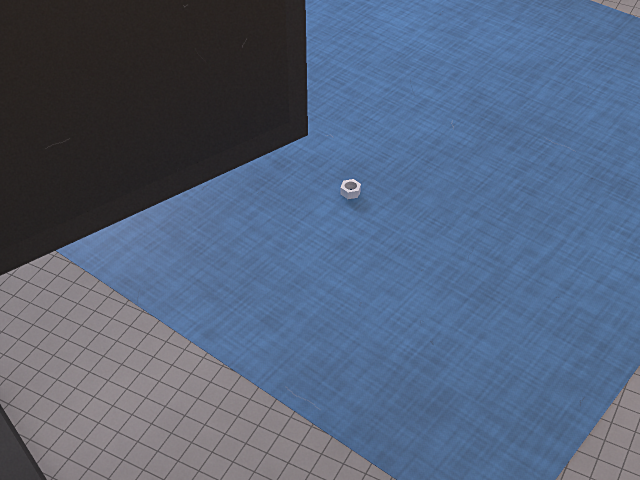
Tell me how far into the scene the nut at column 348, row 186 sits, measured from the camera.
A) 52.0 centimeters
B) 11.3 centimeters
C) 24.3 centimeters
A)
I'd like to know which is nearer the camera: the spot at column 297, row 60 or the spot at column 316, row 73.
A) the spot at column 316, row 73
B) the spot at column 297, row 60
B)
What's the camera's distance to the spot at column 97, row 135?
A) 32.9 centimeters
B) 17.8 centimeters
C) 60.9 centimeters
A)
Estimate the distance that separates the spot at column 121, row 164 and the spot at column 5, row 189.
A) 4.2 centimeters
B) 8.6 centimeters
A)
distance from camera to the spot at column 5, row 189?
A) 56.1 centimeters
B) 31.9 centimeters
C) 18.1 centimeters
D) 98.8 centimeters
B)
Which sits in front relative to the camera, the spot at column 121, row 164 or the spot at column 185, row 445?
A) the spot at column 121, row 164
B) the spot at column 185, row 445
A)
What depth does the camera see the spot at column 90, row 369 at?
A) 43.7 centimeters
B) 21.4 centimeters
A)
Measure how far the spot at column 185, row 445 and the spot at column 90, row 369 are from each other.
A) 6.1 centimeters
B) 3.9 centimeters
A)
